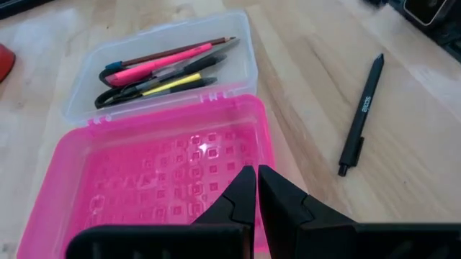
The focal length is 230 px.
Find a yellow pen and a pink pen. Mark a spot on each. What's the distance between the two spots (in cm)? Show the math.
Yellow pen: at (196, 76), depth ≈ 28.1 cm
Pink pen: at (132, 75), depth ≈ 29.1 cm
Offset across the image ≈ 8.2 cm
Depth offset = 29.1 − 28.1 = 1.0 cm
Total distance = √(offset across the image² + depth offset²) = √(8.2² + 1.0²) = 8.3 cm
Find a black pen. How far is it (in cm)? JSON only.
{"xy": [354, 141], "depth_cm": 20.7}
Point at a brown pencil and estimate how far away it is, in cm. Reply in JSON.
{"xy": [223, 39], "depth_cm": 31.0}
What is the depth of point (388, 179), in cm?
19.0
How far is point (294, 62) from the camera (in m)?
0.28
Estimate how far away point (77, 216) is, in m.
0.23
